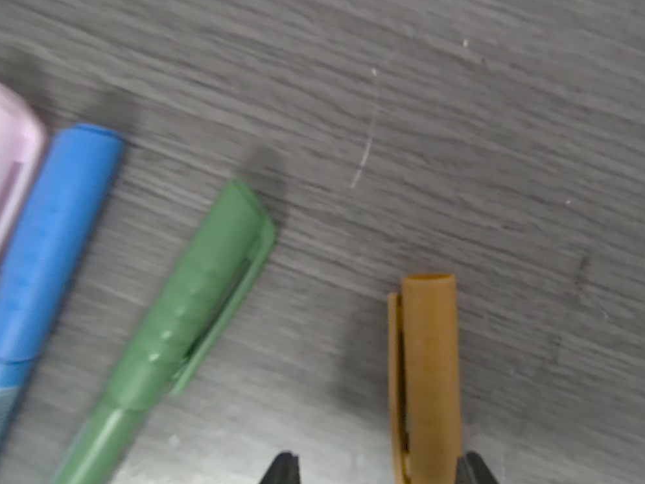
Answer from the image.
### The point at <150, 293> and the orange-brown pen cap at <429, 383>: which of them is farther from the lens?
The more distant is the point at <150, 293>.

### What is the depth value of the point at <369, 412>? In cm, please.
It's about 11.6 cm away.

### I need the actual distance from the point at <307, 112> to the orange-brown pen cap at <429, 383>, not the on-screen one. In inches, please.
My estimate is 2.8 in.

